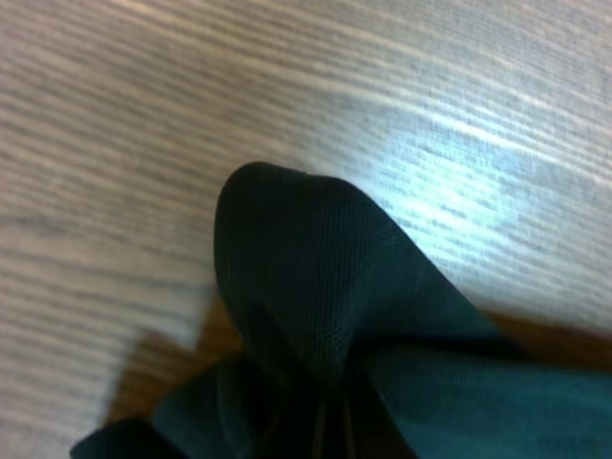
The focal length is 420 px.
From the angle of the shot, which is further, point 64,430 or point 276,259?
point 64,430

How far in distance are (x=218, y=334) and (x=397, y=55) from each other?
128mm

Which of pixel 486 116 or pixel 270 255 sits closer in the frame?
pixel 270 255

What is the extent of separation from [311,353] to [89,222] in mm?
112

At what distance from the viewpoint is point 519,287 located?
0.16m

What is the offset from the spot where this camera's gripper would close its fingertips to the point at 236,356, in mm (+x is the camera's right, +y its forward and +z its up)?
(-33, 70, -16)

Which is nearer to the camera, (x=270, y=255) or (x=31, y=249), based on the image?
(x=270, y=255)

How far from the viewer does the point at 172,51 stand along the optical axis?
155 millimetres

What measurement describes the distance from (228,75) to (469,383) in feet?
0.49

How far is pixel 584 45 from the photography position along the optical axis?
0.15 m

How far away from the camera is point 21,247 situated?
0.540ft

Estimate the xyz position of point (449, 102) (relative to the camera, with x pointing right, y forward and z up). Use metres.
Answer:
(0.055, 0.155, 0.049)

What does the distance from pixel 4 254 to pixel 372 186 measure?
0.469ft

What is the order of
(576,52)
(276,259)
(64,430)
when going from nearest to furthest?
(276,259), (576,52), (64,430)

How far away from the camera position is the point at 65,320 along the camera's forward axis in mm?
168

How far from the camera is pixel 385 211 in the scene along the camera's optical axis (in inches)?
6.31

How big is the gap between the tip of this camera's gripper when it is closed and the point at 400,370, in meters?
0.07

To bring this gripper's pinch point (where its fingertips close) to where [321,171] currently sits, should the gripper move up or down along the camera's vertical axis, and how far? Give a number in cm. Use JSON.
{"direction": "up", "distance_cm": 5.6}

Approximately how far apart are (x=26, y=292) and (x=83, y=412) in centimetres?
5.3

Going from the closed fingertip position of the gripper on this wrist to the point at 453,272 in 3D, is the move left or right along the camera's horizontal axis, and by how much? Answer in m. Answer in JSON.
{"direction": "right", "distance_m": 0.054}

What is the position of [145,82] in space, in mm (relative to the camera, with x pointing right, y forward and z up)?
(-58, 156, 54)

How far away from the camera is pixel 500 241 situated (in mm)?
161

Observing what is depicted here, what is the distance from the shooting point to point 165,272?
16.5cm

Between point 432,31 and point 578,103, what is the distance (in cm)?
6.4

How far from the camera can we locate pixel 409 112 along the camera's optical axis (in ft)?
0.51

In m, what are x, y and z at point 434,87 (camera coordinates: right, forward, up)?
(0.049, 0.154, 0.054)

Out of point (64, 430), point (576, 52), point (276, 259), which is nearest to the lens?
point (276, 259)
